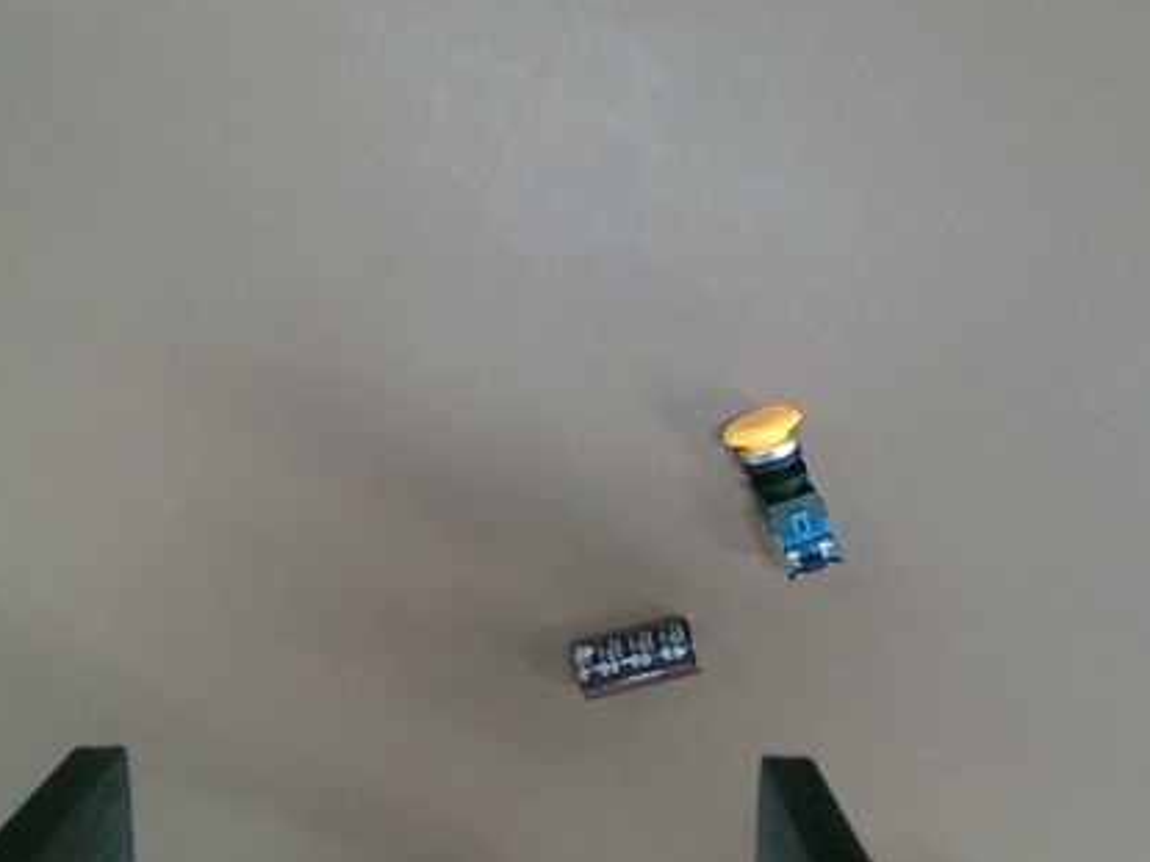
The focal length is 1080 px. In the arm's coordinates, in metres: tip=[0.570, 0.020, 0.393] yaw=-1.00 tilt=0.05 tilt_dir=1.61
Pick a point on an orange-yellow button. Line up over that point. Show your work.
Orange-yellow button: at (768, 428)
Where the gripper would land: (533, 439)
Gap right in the image ≈ 0.114 m
Gap up in the image ≈ 0.009 m
Image right, in the arm's axes = (cos(yaw), sin(yaw)) = (cos(-1.00), sin(-1.00)) = (0.540, -0.841)
Image up, in the arm's axes = (-sin(yaw), cos(yaw)) = (0.841, 0.540)
Move = gap right * image right + gap up * image up = 0.114 * (0.540, -0.841) + 0.009 * (0.841, 0.540) = (0.069, -0.091) m
Goal = tip + move = (0.570, 0.020) + (0.069, -0.091) = (0.639, -0.071) m
Distance to move = sqrt(0.069^2 + (-0.091)^2) = 0.114 m
Lined up before the move (within 0.02 m)? 0.114 >= 0.02, so no
